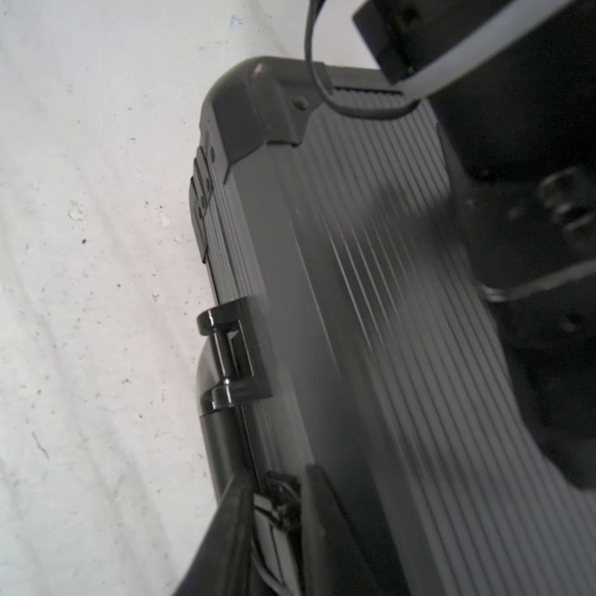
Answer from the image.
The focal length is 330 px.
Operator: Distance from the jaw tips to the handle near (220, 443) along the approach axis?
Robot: ~3.9 centimeters
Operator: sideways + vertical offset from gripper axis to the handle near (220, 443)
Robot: left 3.0 centimeters, then down 2.7 centimeters
